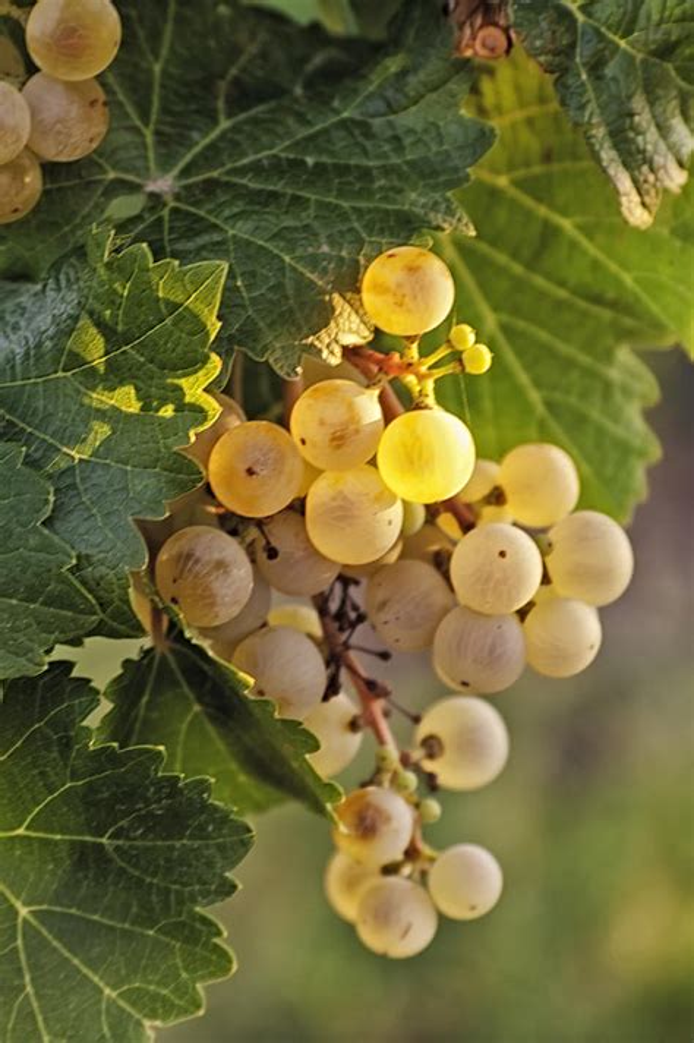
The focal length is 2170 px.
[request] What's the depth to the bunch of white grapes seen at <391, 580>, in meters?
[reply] 0.368
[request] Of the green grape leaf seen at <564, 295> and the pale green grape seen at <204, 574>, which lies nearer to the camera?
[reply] pale green grape
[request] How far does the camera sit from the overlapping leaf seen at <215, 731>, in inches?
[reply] 15.4
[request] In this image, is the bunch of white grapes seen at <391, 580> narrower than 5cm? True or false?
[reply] False.
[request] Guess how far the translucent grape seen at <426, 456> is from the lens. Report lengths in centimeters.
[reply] 34.0
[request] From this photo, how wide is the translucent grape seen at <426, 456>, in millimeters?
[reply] 15
